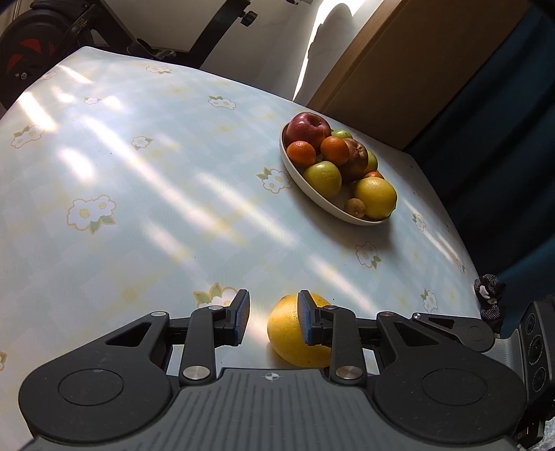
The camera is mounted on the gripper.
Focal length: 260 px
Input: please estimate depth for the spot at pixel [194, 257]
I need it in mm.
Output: ~206 mm.
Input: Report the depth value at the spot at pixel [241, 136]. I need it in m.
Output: ~0.324 m.
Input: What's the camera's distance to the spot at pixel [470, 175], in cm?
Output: ~55.4 cm.
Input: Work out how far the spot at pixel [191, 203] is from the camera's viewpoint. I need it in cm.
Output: ~23.3 cm.
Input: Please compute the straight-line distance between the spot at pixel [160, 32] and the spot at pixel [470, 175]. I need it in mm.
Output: ~1171 mm.
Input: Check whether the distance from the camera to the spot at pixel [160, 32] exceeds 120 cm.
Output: No.
